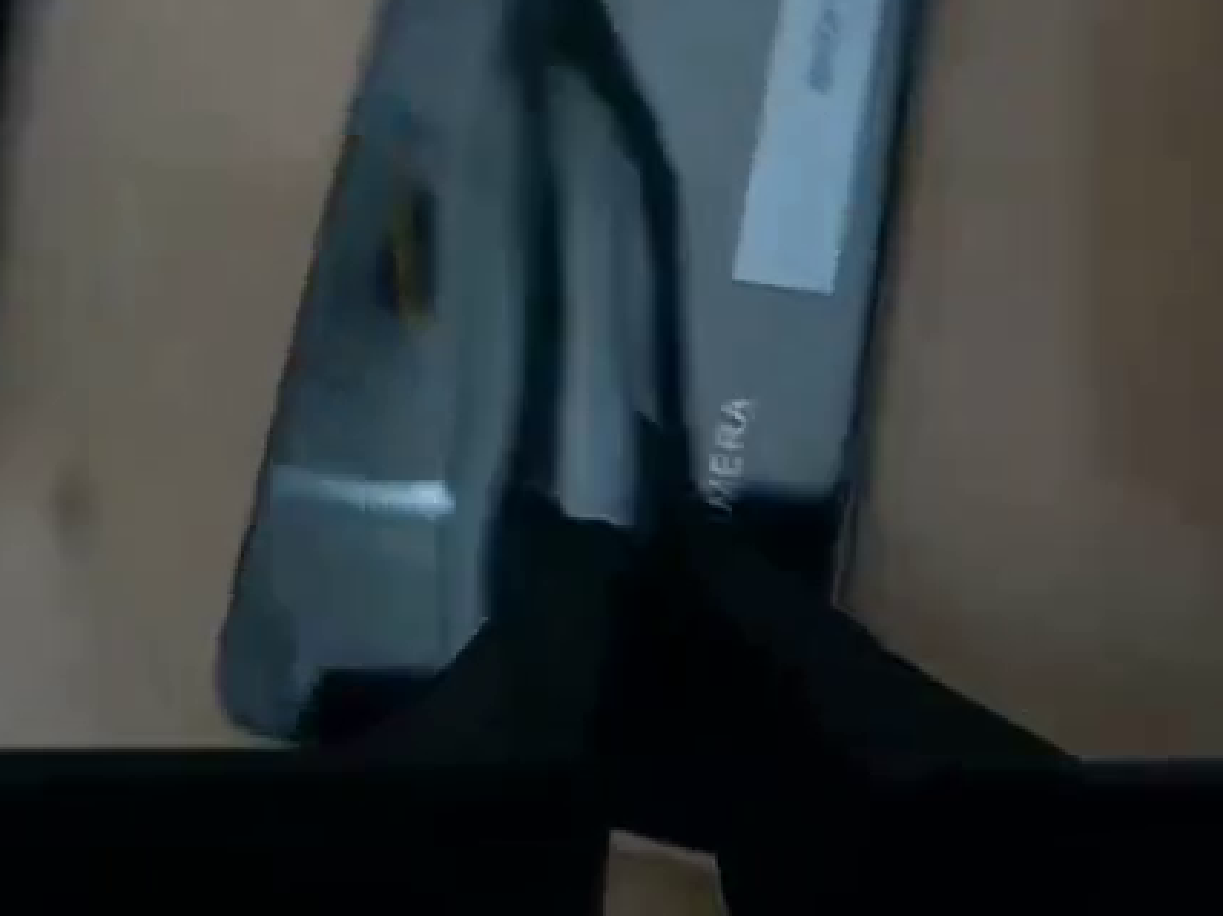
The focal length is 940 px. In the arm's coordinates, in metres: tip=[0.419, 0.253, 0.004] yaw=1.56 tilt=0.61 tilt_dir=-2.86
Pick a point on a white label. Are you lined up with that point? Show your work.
White label: pixel (813, 81)
Where the gripper would land if lowered straight down: (651, 563)
Error right in the image ≈ 0.021 m
Error up in the image ≈ 0.055 m
Image right, in the arm's axes = (cos(yaw), sin(yaw)) = (cos(1.56), sin(1.56)) = (0.011, 1.000)
Image up, in the arm's axes = (-sin(yaw), cos(yaw)) = (-1.000, 0.011)
Move = error right * image right + error up * image up = 0.021 * (0.011, 1.000) + 0.055 * (-1.000, 0.011) = (-0.055, 0.022) m
Target = tip + move = (0.419, 0.253) + (-0.055, 0.022) = (0.364, 0.275) m
Distance to move = sqrt((-0.055)^2 + 0.022^2) = 0.059 m
Lined up (within 0.02 m)? 0.059 >= 0.02, so no
